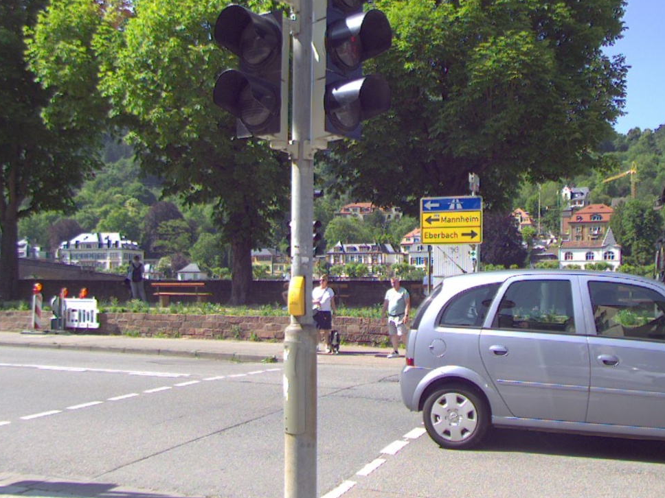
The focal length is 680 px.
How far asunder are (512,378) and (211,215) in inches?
781

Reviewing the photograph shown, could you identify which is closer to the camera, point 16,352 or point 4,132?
point 16,352

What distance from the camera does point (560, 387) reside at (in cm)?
573

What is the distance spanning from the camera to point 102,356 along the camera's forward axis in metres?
13.8

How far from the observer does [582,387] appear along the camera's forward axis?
5.74 m

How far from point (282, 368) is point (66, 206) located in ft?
74.9

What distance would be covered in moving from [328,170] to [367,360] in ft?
54.5

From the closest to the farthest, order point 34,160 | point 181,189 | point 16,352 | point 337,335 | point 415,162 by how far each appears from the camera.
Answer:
1. point 337,335
2. point 16,352
3. point 415,162
4. point 181,189
5. point 34,160

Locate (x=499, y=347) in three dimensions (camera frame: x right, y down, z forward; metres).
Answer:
(1.48, 0.84, 5.94)

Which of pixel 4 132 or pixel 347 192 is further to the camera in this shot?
pixel 4 132

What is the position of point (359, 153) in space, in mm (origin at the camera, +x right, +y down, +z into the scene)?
(796, -2659, 19726)

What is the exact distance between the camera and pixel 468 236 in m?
16.2

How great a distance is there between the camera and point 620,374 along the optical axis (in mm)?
5600

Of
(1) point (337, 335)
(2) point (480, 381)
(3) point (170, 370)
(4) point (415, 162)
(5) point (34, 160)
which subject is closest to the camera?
(2) point (480, 381)

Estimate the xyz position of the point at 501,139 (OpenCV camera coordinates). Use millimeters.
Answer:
(5612, -3476, 22508)

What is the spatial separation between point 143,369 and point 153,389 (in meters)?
2.45

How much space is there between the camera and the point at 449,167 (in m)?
22.6

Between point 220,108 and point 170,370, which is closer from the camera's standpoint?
point 220,108

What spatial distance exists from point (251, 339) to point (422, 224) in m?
5.15

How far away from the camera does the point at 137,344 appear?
16.2m

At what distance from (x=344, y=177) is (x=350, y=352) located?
1624 centimetres

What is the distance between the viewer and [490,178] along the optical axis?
1032 inches

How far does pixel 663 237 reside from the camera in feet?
31.3
